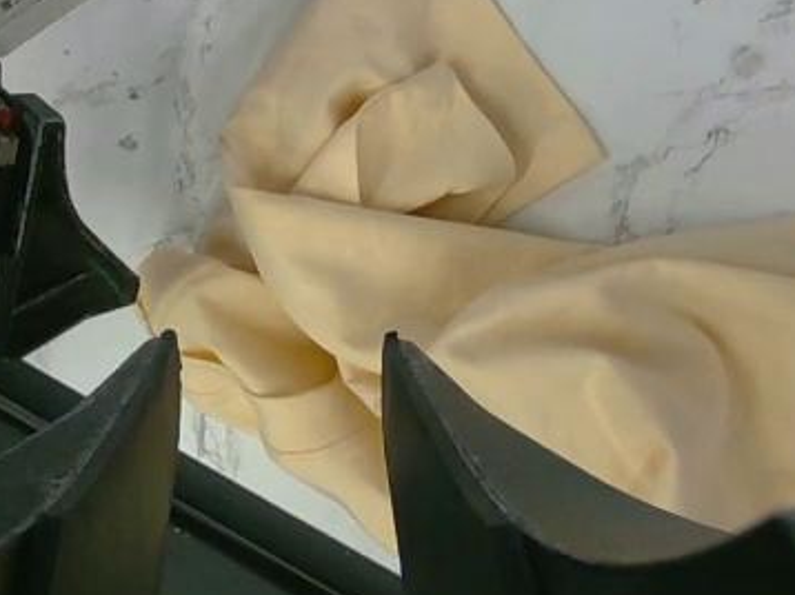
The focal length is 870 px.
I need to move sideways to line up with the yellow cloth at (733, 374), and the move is 17.2 cm right.
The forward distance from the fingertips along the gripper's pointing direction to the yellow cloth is 9.2 cm.
